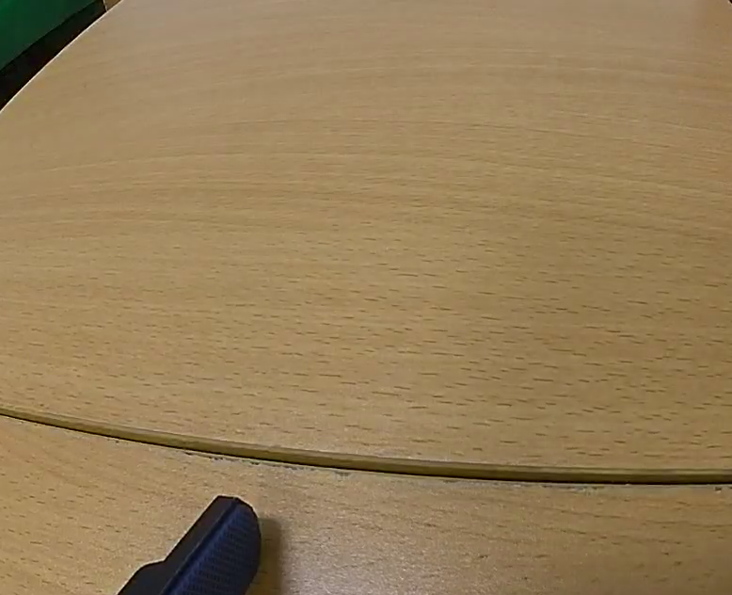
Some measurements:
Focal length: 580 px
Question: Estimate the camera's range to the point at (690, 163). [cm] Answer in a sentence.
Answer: Measured from the camera, the point at (690, 163) is 16.8 centimeters away.

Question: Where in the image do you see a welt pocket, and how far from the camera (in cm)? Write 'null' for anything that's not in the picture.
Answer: null

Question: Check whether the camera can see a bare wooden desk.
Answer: yes

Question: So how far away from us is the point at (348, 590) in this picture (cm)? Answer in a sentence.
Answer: Seen from the camera, the point at (348, 590) lies at a depth of 10.7 centimeters.

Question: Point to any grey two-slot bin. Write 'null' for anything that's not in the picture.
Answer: null

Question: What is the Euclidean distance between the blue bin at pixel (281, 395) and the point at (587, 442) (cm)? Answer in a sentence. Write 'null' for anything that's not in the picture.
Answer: null

